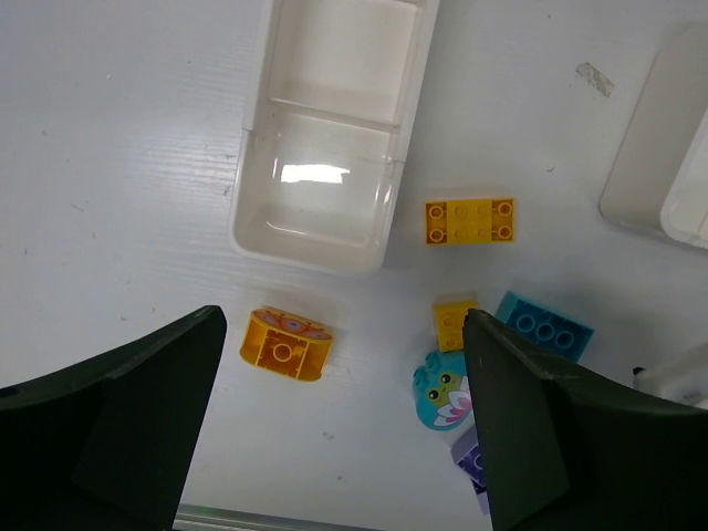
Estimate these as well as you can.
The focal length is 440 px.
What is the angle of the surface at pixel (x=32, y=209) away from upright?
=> 90 deg
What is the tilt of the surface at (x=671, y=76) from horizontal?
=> 83 deg
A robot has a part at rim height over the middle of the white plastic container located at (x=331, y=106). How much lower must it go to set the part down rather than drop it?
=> 5.7 cm
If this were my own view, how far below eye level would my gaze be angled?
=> 80 deg
